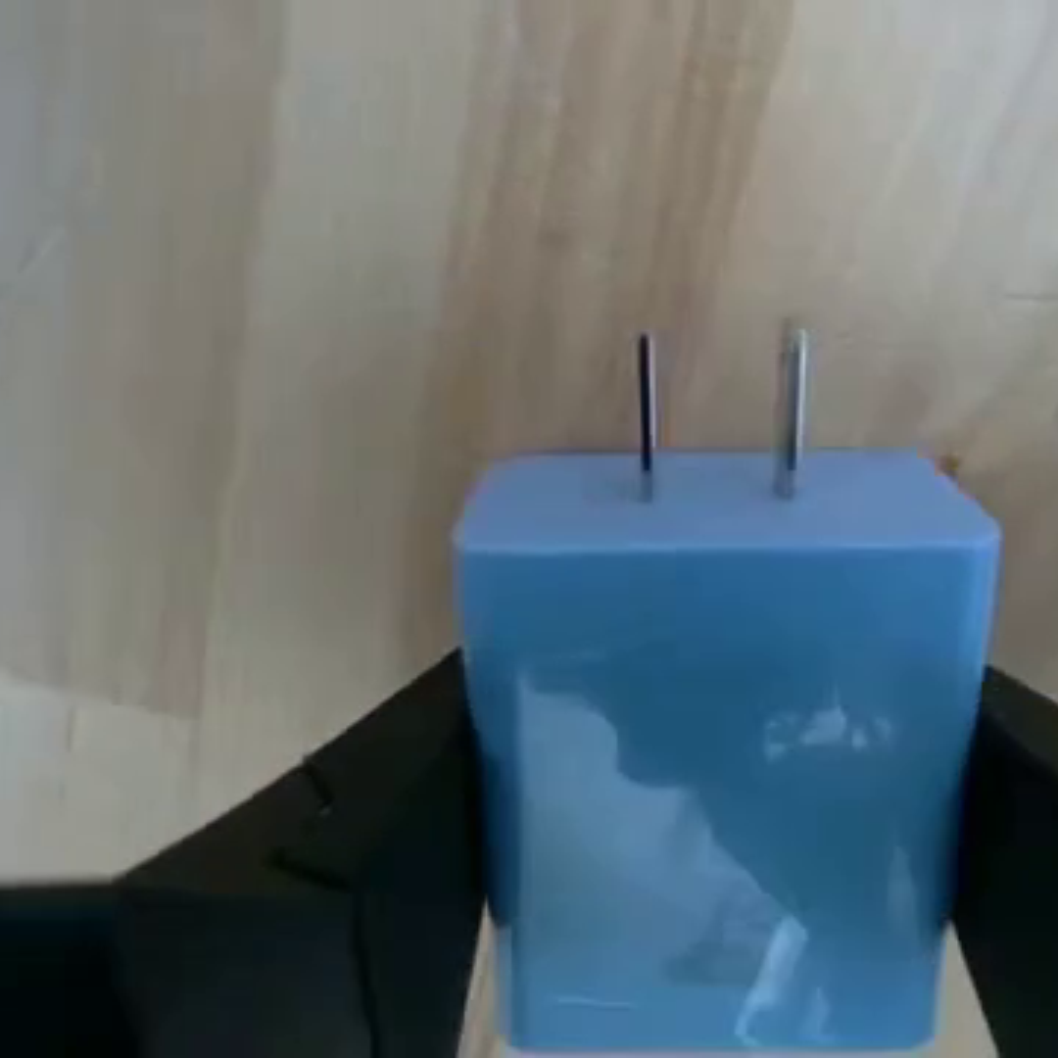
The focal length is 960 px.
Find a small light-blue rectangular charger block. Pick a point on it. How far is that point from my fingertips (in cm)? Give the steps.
Where the fingertips would meet: pixel (717, 686), depth ≈ 10.9 cm
Small light-blue rectangular charger block: pixel (724, 633), depth ≈ 7.8 cm
Ahead = object depth - fingertip depth = 7.8 - 10.9 = -3.1 cm
Right of the fingertips ≈ -0.2 cm
Down from the fingertips ≈ -1.0 cm
Distance = sqrt(ahead^2 + right^2 + down^2) = sqrt((-3.1)^2 + (-0.2)^2 + (-1.0)^2) = 3.3 cm
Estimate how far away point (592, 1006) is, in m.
0.089
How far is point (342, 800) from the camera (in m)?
0.068
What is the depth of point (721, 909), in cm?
8.6
